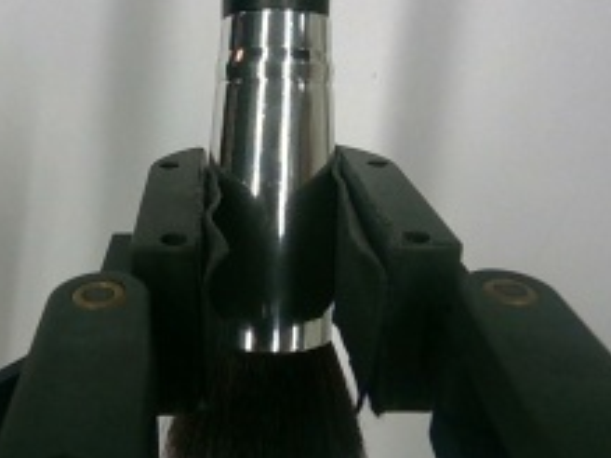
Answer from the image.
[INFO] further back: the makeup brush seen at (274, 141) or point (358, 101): point (358, 101)
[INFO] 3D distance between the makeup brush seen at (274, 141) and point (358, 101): 0.128 meters
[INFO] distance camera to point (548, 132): 0.213 meters
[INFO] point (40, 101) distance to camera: 0.198 meters
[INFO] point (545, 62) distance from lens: 0.212 meters
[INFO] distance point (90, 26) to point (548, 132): 0.158 meters
